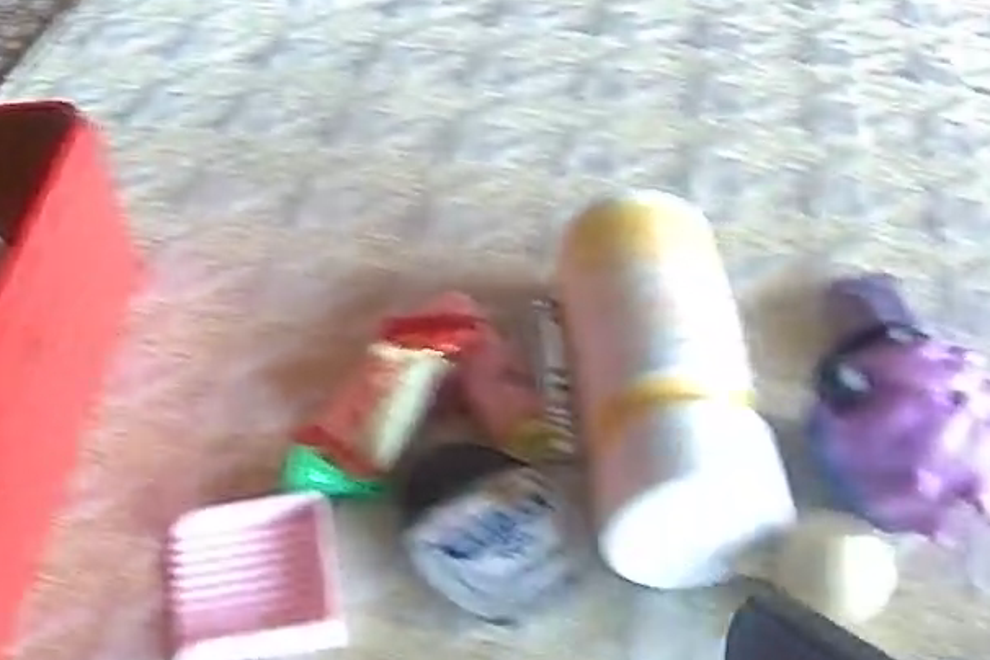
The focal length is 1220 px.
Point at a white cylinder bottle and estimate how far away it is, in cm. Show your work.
Location: (667, 412)
Endpoints: (575, 412), (751, 368)
Size in the image = √((751 - 575)² + (412 - 368)²) = 181 px
Actual size ≈ 4.4 cm
Distance = focal length · actual size / size in the image = 1220 · 4.4 / 181 = 29.7 cm
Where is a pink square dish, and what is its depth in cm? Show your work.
Location: (254, 579)
Endpoints: (165, 591), (338, 569)
Size in the image = √((338 - 165)² + (591 - 569)²) = 174 px
Actual size ≈ 4.5 cm
Distance = focal length · actual size / size in the image = 1220 · 4.5 / 174 = 31.6 cm
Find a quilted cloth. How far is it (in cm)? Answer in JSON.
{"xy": [610, 53], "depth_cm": 45.8}
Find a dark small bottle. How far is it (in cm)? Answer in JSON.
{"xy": [487, 530], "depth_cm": 28.7}
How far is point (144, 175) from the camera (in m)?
0.442
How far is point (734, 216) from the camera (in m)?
0.381
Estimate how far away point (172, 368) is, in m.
0.368
